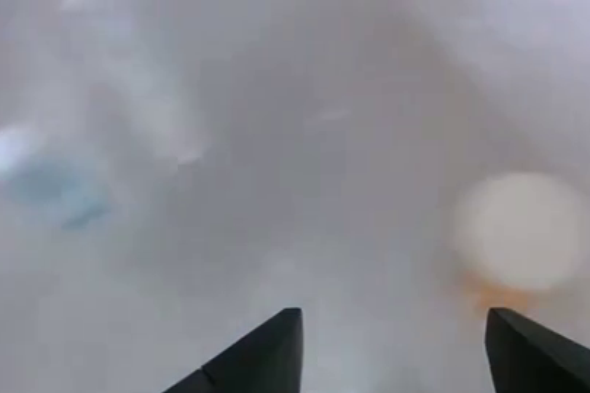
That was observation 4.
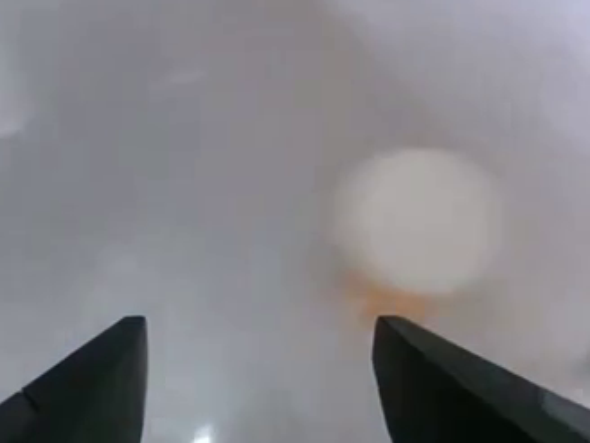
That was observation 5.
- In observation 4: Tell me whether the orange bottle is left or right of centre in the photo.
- right
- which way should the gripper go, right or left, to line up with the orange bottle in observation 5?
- right
